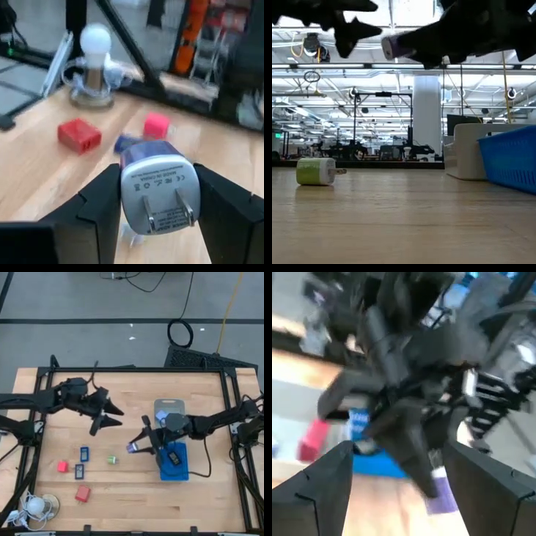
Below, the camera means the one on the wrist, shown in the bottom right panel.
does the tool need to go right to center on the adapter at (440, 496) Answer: yep
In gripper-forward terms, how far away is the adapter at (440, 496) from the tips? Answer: The adapter at (440, 496) is 2.2 in ahead.
